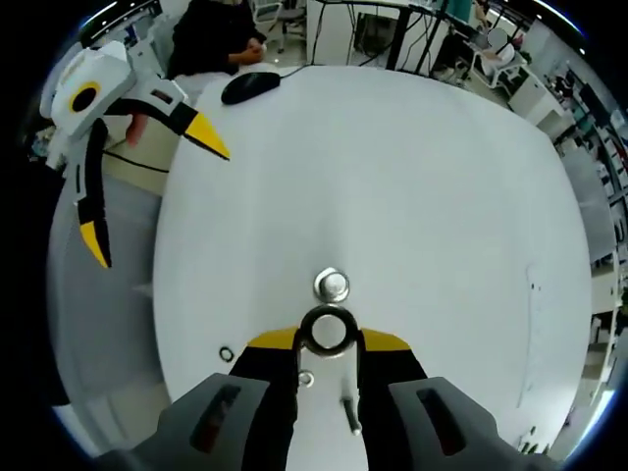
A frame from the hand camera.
Question: If I'm looking through this camera, how far away is point <492, 260>?
Answer: 22.3 centimeters

Question: Is point <299, 85> farther from the camera than point <257, 179>, or is it the other way around?
Answer: point <299, 85>

Question: Camera-to-point <303, 333> range?
Answer: 12.1 centimeters

Question: Does point <192, 187> or point <269, 315> sit farther from the camera?
Answer: point <192, 187>

Question: i need the depth for point <247, 133>
Answer: 26.3 centimeters

Question: How far do you reckon point <299, 85> is from point <192, 187>?
Answer: 25.1 centimeters

